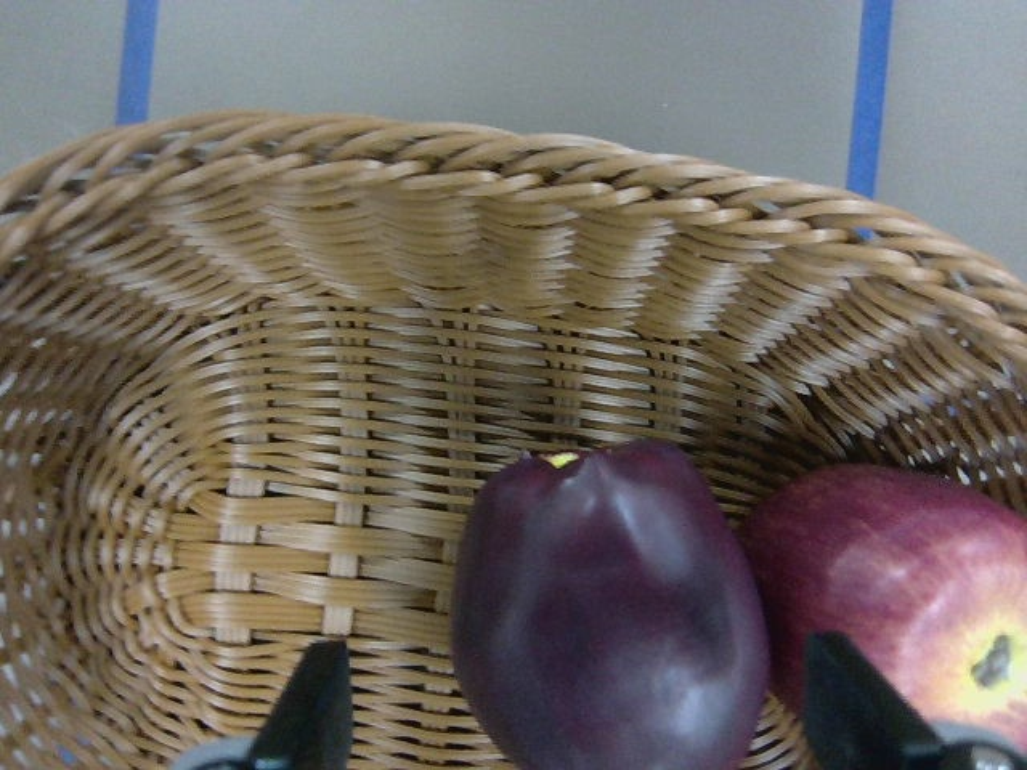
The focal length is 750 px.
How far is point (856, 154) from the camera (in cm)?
24.4
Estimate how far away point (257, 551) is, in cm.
22.5
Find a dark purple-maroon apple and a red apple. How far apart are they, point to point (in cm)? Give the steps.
Dark purple-maroon apple: at (612, 634), depth ≈ 16.0 cm
Red apple: at (901, 560), depth ≈ 17.2 cm
Difference in the image plane ≈ 6.9 cm
Depth difference = 17.2 - 16.0 = 1.2 cm
Total distance = √(difference in the image plane² + depth difference²) = √(6.9² + 1.2²) = 7.0 cm
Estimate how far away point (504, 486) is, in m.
0.178
